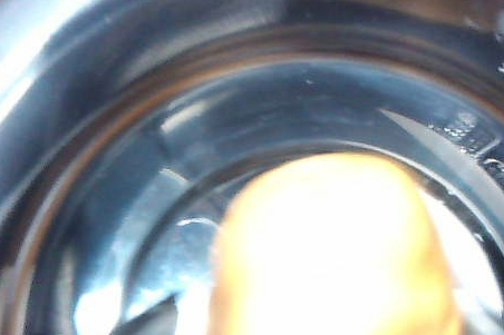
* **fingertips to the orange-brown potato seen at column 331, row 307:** 1.4 inches
